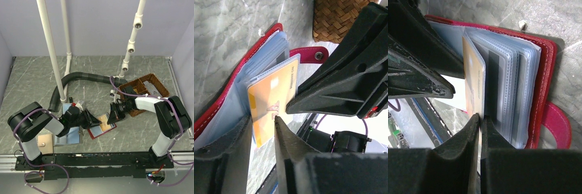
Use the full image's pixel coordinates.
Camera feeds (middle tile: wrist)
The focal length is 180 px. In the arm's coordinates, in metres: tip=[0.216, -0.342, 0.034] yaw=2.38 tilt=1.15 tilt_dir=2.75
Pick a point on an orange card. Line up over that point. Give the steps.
Orange card: at (271, 101)
Where the gripper would land: (258, 116)
Gap right in the image ≈ 0.014 m
Gap up in the image ≈ 0.009 m
Image right, in the arm's axes = (cos(yaw), sin(yaw)) = (cos(2.38), sin(2.38)) = (-0.724, 0.690)
Image up, in the arm's axes = (-sin(yaw), cos(yaw)) = (-0.690, -0.724)
Move = gap right × image right + gap up × image up = 0.014 × (-0.724, 0.690) + 0.009 × (-0.690, -0.724) = (-0.016, 0.003) m
Goal = tip + move = (0.216, -0.342) + (-0.016, 0.003) = (0.200, -0.339) m
Distance to move = √((-0.016)² + 0.003²) = 0.016 m
Lined up to begin with (within 0.02 m)? 0.016 < 0.02, so yes
